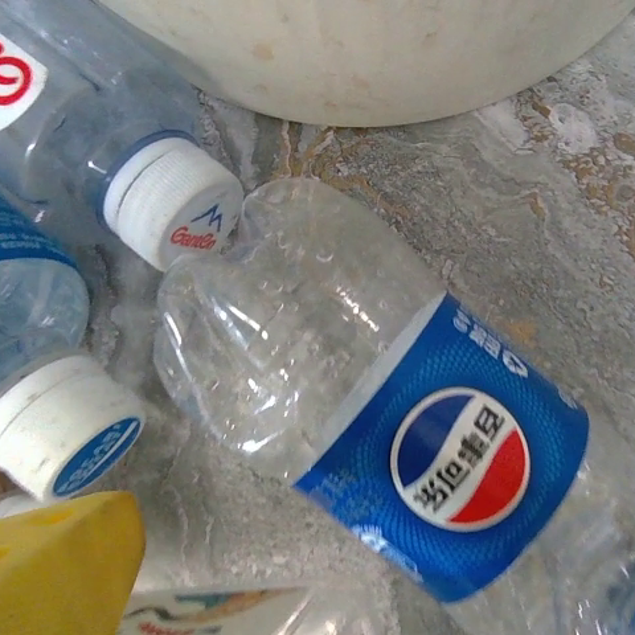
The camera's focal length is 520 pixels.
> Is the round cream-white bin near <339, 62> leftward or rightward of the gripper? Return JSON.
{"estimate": "left"}
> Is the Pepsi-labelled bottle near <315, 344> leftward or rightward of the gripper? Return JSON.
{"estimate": "left"}
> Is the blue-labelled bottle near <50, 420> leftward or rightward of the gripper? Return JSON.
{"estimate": "left"}
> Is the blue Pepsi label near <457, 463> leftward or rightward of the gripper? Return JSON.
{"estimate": "right"}
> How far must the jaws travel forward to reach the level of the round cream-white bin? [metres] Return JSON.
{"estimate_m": 0.067}
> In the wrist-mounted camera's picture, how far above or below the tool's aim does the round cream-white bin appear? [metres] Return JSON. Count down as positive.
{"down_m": -0.075}
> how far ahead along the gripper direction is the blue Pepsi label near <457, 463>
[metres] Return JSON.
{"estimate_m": 0.006}
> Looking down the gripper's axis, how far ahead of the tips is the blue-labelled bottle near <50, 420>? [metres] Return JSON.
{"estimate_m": 0.025}
